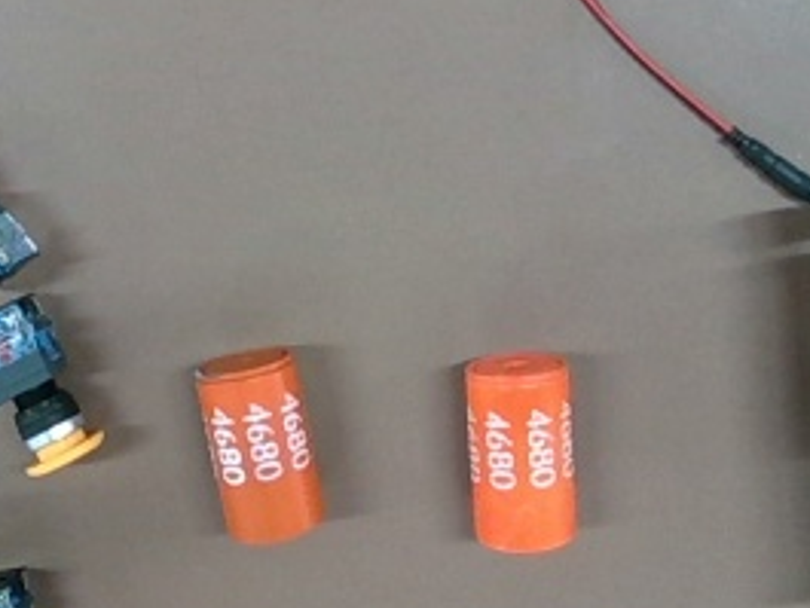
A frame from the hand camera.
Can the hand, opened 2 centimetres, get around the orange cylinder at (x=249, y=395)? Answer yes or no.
no
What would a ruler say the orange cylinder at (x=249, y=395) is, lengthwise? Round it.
about 9 centimetres
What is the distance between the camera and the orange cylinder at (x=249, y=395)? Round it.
about 52 centimetres
